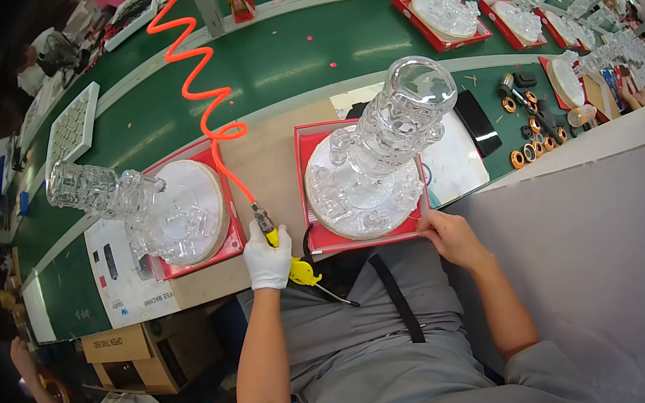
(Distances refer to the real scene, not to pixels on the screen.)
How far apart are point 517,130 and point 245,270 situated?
0.755 meters

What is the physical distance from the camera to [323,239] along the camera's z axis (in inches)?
18.70

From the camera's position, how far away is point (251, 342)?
0.323 metres

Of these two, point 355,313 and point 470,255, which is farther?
point 355,313

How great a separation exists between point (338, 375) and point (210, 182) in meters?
0.407

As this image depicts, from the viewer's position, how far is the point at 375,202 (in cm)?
43.1

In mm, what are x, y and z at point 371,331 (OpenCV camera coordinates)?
(83, 236, 401)

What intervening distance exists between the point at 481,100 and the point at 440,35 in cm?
21.5

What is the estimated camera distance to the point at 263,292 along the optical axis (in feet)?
1.340

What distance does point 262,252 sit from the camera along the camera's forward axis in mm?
417

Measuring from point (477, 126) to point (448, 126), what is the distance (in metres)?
0.083

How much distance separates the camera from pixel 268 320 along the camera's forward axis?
354 millimetres

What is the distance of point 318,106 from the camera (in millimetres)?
504

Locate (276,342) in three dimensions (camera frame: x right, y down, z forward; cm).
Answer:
(-7.6, 21.2, 33.1)

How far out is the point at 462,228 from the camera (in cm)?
35.5

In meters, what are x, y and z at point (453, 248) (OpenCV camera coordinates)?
(0.207, 0.077, 0.353)

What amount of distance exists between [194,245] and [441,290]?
49.4cm

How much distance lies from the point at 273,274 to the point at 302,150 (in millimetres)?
240

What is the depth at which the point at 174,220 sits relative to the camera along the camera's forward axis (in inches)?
16.93
